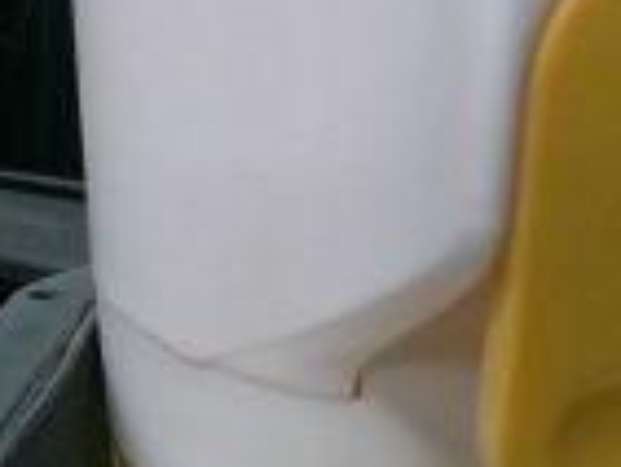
So how far away from us is the spot at x=191, y=301 in this picture, in inches? Answer in JSON.
Answer: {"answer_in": 2.7}
Please tell me the depth of the spot at x=209, y=442 as seen from the camera. (Unit: inches) Answer in JSON.
Answer: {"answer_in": 2.9}
Estimate the camera's range to the spot at x=138, y=129. (Unit: inches) Answer in JSON.
Answer: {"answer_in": 2.6}
Please determine how far apart the spot at x=209, y=442 and the spot at x=138, y=129 are. (Unit: inches) Answer in JSON.
Answer: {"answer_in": 1.0}
The spot at x=336, y=310 is how far from the spot at x=191, y=301, in inches? Answer in JSON.
Answer: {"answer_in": 0.5}
Depth to the spot at x=336, y=310, please. (Unit: inches) Answer in JSON.
Answer: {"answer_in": 2.5}
Camera distance of the spot at x=345, y=407, in inches? Answer in JSON.
Answer: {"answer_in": 2.6}
